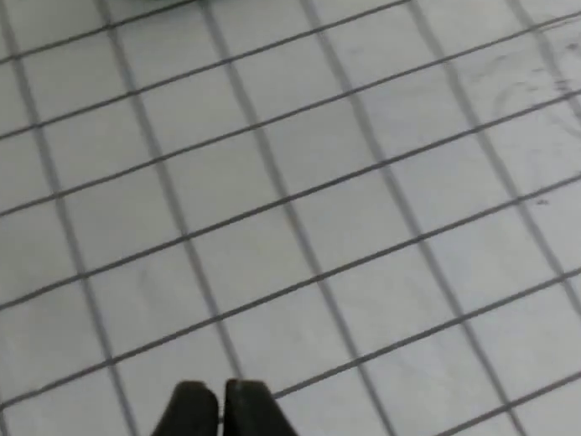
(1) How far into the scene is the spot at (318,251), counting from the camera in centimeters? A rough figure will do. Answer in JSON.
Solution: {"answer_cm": 34}
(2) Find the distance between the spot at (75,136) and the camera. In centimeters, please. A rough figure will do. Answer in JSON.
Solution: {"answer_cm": 35}
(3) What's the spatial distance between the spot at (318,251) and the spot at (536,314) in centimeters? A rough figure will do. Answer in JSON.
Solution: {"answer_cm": 10}
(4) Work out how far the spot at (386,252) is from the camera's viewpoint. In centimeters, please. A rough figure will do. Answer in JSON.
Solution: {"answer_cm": 35}
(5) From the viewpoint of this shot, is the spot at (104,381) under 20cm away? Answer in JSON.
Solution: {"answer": false}
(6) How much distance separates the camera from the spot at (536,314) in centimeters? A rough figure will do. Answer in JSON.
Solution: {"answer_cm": 34}
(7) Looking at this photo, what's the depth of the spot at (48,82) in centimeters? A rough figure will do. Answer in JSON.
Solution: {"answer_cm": 36}
